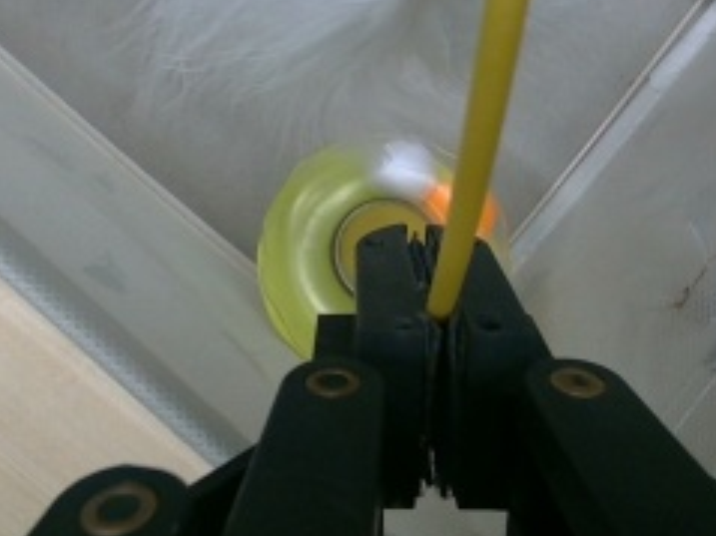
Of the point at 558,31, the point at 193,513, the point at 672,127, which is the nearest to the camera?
the point at 193,513

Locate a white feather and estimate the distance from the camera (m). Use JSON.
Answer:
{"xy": [295, 7], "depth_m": 0.285}

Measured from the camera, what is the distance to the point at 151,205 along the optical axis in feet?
0.933

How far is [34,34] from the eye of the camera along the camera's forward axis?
0.941ft

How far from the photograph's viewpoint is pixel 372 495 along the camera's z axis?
0.059 meters

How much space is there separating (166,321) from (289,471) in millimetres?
96

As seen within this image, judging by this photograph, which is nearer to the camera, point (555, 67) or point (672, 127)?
point (672, 127)

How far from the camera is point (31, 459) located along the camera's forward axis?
0.303m

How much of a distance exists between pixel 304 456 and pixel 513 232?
24.4 cm

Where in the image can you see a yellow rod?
(489,91)

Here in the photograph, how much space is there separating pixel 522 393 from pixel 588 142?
9.47 inches

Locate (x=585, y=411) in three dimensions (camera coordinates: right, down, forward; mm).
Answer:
(24, 15, 68)

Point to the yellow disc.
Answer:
(304, 253)

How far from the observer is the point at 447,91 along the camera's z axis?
28.8 centimetres

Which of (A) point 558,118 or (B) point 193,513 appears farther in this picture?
(A) point 558,118

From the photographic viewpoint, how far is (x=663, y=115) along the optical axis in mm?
268

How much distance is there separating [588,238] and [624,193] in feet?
0.073

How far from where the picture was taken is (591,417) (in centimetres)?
6.8

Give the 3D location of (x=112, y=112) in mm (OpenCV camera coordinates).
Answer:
(-111, -70, 290)

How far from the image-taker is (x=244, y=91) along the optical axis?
289 millimetres
